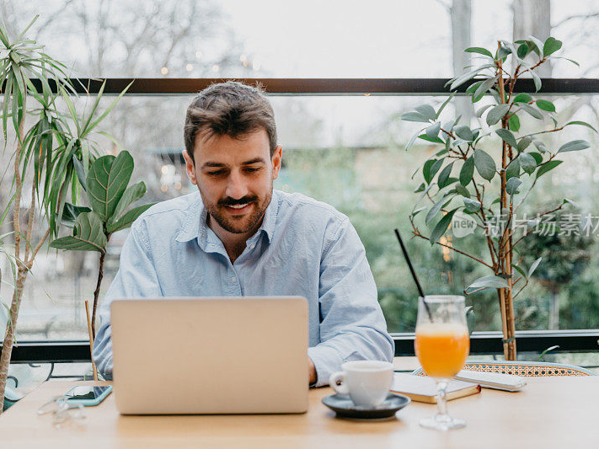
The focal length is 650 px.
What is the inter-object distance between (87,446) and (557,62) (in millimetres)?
2622

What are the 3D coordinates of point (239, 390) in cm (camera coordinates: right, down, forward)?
(-10, 29, 114)

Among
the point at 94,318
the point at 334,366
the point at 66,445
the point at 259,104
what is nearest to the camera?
the point at 66,445

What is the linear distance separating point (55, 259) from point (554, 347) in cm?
212

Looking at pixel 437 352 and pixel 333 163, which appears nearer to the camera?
pixel 437 352

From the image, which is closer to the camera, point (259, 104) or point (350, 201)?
point (259, 104)

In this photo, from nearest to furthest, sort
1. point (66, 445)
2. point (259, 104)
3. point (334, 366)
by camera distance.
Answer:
point (66, 445) < point (334, 366) < point (259, 104)

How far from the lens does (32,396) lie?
136 cm

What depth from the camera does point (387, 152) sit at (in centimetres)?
286

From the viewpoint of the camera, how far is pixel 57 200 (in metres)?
2.44

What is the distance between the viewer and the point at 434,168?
243 centimetres

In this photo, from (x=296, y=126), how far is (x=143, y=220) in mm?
1089

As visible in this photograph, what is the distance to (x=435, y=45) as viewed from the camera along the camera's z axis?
9.52ft

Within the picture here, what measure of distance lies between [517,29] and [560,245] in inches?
39.2

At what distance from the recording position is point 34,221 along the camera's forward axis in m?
2.81

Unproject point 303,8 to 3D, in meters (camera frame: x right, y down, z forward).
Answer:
(0.02, -0.97, 2.92)

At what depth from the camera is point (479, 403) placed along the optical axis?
1.23 meters

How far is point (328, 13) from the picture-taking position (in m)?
2.92

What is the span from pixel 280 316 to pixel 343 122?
73.3 inches

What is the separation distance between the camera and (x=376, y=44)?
2.90 m

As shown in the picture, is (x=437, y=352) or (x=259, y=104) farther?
(x=259, y=104)

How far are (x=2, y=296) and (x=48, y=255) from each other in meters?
0.26

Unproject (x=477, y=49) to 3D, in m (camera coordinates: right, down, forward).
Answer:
(0.65, -0.64, 2.37)
